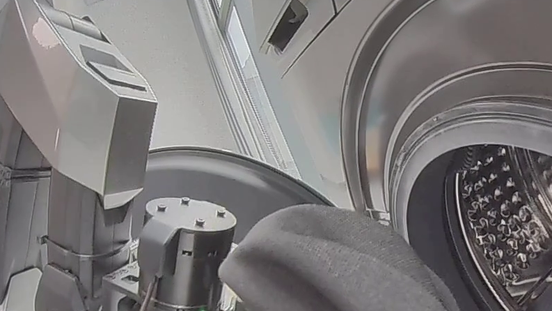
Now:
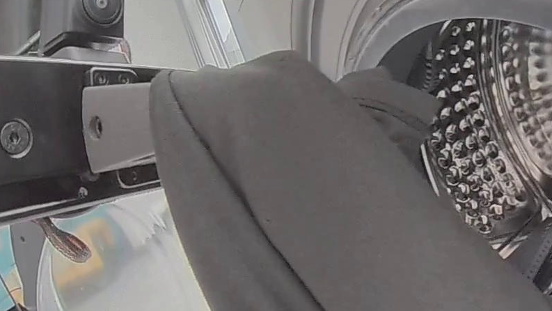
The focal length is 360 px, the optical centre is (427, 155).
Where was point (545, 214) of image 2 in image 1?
out of view
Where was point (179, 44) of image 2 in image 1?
[200, 75]
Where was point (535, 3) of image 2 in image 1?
out of view
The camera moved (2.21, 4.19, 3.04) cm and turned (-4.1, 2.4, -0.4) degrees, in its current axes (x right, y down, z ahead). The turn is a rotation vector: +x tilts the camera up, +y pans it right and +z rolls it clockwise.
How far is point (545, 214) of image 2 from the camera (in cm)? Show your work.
Match in image 1: out of view, so can't triangulate
Depth ~ 56.7 cm
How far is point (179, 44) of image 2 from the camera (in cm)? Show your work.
Match in image 1: (200, 75)
Lens distortion: too large to triangulate
Depth ~ 297.5 cm
